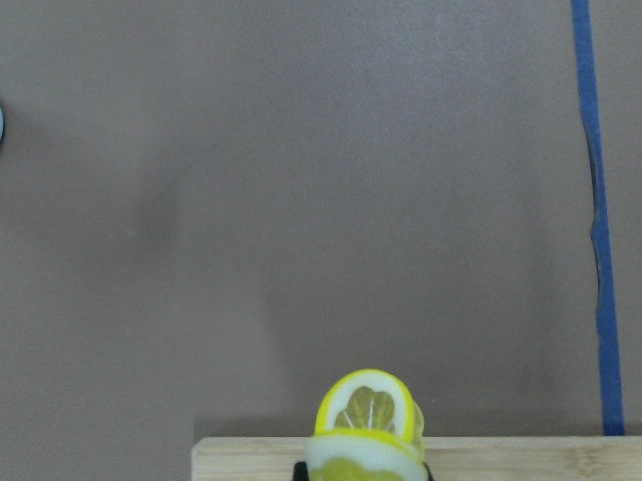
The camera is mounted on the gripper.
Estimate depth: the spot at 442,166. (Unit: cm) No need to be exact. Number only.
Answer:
26
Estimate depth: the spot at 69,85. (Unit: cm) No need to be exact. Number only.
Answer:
28
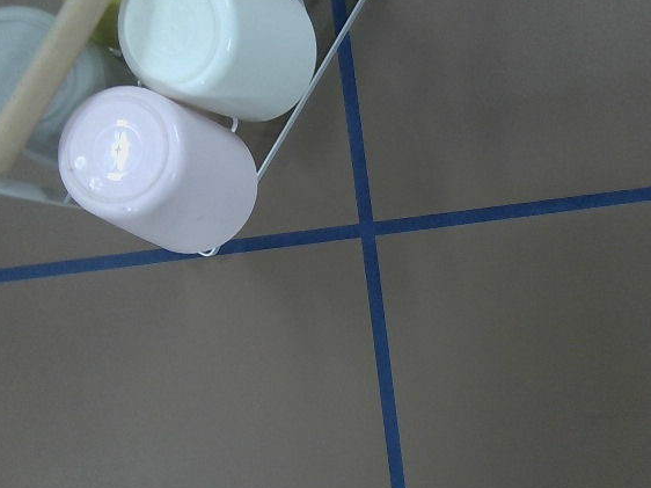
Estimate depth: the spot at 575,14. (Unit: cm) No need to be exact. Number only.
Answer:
38
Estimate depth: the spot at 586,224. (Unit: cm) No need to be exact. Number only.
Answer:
38
